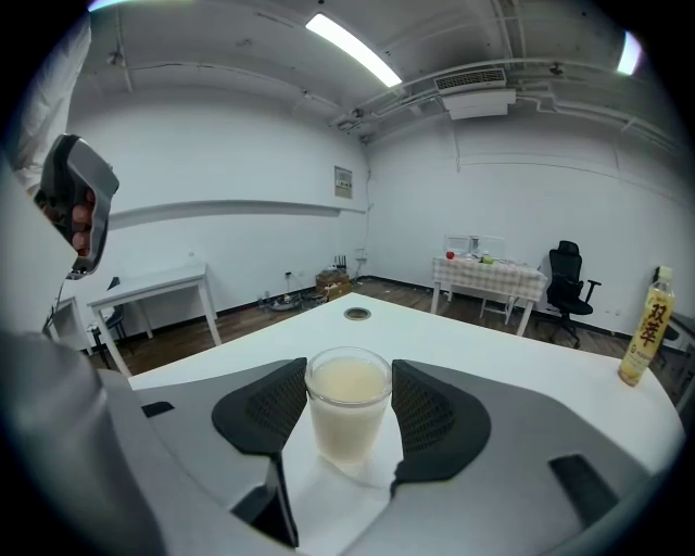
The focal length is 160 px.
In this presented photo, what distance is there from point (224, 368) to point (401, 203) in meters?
3.299

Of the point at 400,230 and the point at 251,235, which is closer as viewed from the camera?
the point at 251,235

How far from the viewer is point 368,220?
135.03 inches

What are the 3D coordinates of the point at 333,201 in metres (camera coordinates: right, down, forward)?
(-0.244, -1.360, 2.722)

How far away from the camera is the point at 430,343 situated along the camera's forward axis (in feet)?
0.938

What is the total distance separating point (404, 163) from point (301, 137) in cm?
185.5

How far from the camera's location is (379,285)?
10.841ft

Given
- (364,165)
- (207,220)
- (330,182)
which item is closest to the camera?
(207,220)

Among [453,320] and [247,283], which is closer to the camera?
[453,320]

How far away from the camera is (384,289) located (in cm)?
307.1

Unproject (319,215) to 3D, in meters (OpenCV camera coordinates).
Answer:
(-0.477, -1.077, 2.670)

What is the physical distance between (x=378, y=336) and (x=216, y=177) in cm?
240.8

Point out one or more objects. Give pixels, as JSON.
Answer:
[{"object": "cup", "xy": [348, 404]}]

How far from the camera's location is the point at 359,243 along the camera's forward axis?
3.471 metres

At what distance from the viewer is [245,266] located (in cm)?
202.2

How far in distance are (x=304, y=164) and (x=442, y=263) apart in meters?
2.388

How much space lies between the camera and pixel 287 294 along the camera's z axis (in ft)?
8.280

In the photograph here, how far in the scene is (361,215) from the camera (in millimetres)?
3319
